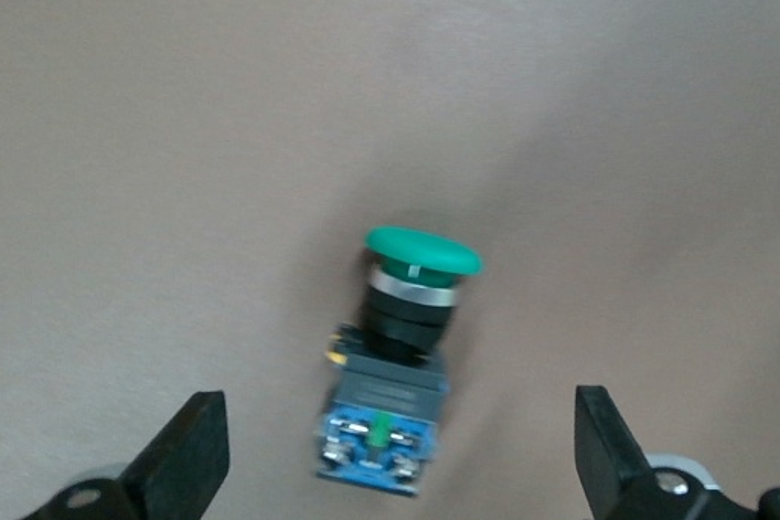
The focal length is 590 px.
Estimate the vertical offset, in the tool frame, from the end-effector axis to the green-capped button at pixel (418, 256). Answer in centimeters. 4 up
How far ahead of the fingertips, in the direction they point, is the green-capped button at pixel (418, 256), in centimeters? 2
